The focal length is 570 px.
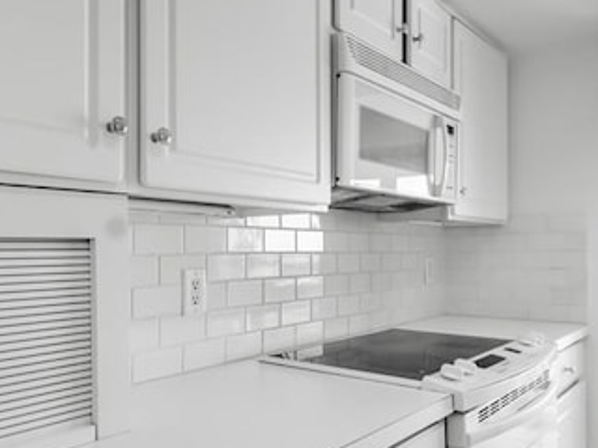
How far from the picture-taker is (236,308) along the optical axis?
1.76m

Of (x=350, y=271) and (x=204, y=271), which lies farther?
(x=350, y=271)

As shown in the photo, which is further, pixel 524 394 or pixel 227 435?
pixel 524 394

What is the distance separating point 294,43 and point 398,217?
1.04 metres

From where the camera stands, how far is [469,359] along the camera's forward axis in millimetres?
1720

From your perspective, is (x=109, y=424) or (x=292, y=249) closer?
(x=109, y=424)

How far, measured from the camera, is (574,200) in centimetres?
257

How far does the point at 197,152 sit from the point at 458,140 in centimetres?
137

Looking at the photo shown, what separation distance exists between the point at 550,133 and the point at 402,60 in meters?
1.12

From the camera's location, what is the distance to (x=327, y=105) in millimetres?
1553

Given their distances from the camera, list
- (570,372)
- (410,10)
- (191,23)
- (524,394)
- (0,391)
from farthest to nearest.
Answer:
(570,372) → (410,10) → (524,394) → (191,23) → (0,391)

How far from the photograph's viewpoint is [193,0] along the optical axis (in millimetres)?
1181

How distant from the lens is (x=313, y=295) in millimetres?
2058

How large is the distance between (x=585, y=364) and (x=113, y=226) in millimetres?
2217

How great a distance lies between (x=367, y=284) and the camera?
2.34 metres

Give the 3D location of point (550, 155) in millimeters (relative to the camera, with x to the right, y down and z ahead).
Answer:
(1156, -312, 2653)

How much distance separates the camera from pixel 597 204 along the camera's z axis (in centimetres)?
251

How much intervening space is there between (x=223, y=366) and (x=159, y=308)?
281 millimetres

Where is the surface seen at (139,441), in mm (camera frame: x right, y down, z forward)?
(-289, 393, 1019)

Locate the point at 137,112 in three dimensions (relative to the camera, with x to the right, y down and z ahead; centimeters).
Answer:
(-30, -21, 108)

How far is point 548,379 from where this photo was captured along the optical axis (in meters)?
1.84

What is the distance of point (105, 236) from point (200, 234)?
62cm

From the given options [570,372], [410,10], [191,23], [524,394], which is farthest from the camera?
[570,372]
